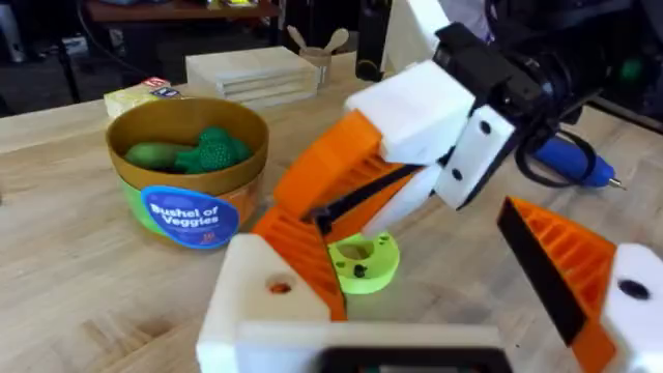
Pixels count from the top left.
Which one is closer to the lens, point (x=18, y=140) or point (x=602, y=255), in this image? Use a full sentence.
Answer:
Between point (x=602, y=255) and point (x=18, y=140), the nearer to the camera turns out to be point (x=602, y=255).
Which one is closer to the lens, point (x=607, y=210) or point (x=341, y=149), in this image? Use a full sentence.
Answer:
Between point (x=341, y=149) and point (x=607, y=210), the nearer to the camera turns out to be point (x=341, y=149).
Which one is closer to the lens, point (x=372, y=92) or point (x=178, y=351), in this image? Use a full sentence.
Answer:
Between point (x=178, y=351) and point (x=372, y=92), the nearer to the camera turns out to be point (x=372, y=92).
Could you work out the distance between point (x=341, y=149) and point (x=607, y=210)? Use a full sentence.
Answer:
Going straight from point (x=341, y=149) to point (x=607, y=210) covers 51.5cm.
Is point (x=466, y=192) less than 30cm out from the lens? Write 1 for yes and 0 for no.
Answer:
1
